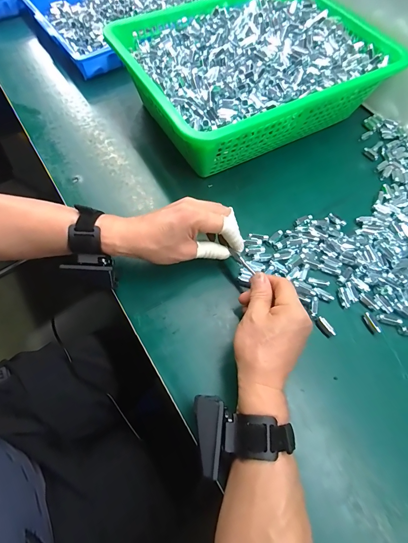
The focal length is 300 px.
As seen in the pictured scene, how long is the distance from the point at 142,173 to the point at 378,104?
444 millimetres

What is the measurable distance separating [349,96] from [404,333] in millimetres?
359

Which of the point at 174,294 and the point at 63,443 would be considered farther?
the point at 63,443

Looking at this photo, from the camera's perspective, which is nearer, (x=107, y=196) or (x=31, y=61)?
(x=107, y=196)

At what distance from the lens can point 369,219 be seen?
17.67 inches

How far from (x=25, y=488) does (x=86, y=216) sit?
35.4 cm

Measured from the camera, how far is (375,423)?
33.7cm

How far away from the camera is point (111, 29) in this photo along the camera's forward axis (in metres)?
0.460

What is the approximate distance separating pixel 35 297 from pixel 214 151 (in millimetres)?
1043

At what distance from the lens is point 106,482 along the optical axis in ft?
1.478

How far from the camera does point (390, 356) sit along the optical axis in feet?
1.214

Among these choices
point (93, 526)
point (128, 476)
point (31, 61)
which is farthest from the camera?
point (31, 61)

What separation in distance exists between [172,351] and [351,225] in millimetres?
317

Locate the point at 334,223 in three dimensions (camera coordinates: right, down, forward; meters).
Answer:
(0.193, -0.072, 0.450)

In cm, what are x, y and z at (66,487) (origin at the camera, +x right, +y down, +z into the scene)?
(-19.9, 31.3, 43.2)

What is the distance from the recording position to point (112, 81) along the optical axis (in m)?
0.597

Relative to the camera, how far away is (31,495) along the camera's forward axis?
384 millimetres

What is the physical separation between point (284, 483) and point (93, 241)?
0.302m

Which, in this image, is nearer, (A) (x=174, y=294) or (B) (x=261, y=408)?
(B) (x=261, y=408)

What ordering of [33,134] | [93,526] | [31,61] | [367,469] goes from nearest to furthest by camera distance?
[367,469] → [93,526] → [33,134] → [31,61]

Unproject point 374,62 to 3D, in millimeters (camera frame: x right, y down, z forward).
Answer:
(266, -328, 478)

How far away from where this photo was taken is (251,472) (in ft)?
0.863

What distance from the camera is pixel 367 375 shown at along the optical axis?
1.183 ft
